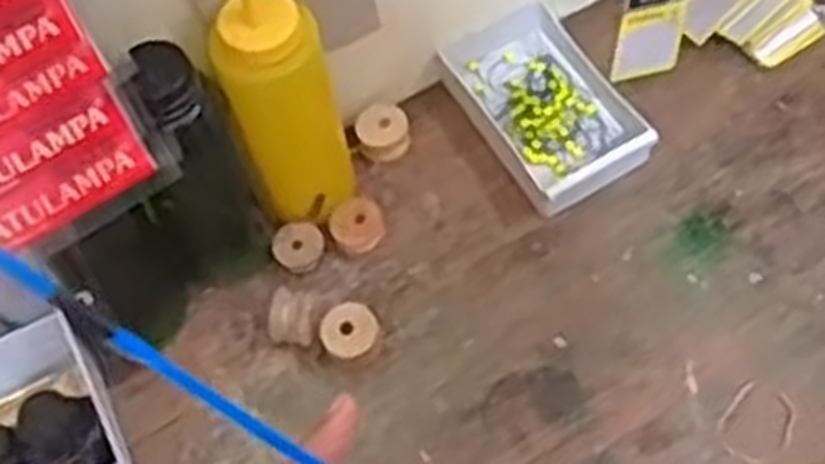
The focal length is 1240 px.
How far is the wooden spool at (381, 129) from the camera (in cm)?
81.9
